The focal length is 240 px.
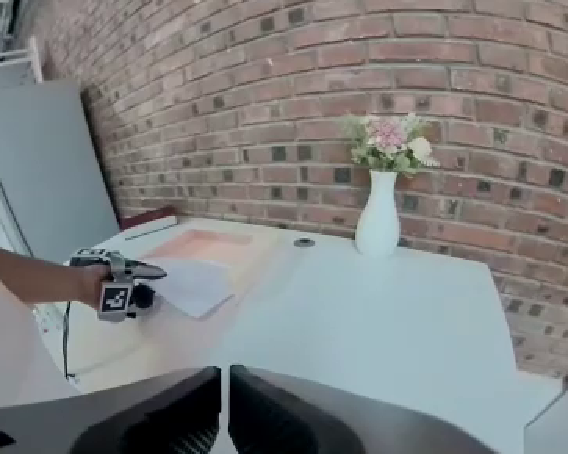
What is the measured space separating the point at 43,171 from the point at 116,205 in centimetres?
52.3

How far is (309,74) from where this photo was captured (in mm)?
613

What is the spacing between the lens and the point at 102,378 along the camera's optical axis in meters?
0.282

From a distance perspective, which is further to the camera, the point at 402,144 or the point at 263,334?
the point at 402,144

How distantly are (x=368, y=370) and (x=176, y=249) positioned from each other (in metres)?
0.611

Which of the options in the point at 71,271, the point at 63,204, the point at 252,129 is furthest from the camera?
the point at 63,204

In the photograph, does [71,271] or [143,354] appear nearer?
[71,271]

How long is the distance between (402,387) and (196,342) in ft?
1.150

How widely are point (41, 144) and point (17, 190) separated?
0.260 metres

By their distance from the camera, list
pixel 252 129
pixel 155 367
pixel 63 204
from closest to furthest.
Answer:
pixel 155 367 → pixel 252 129 → pixel 63 204

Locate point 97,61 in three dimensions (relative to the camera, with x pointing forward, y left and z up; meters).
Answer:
(0.854, 0.898, 0.903)

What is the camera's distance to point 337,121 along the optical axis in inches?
25.19

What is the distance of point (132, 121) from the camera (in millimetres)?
930

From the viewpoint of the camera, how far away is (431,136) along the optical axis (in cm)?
56.6

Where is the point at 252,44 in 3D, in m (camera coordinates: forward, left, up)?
(0.624, 0.066, 0.549)

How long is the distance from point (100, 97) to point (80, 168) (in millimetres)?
409

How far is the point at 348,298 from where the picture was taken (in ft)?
1.618

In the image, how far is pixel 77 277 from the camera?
0.928 feet

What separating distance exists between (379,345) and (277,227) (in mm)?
539

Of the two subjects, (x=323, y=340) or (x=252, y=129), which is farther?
(x=252, y=129)

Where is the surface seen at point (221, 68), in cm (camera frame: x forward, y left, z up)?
(68.8, 17.9, 52.7)

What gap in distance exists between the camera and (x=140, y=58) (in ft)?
2.530

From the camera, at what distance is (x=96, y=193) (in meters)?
1.072
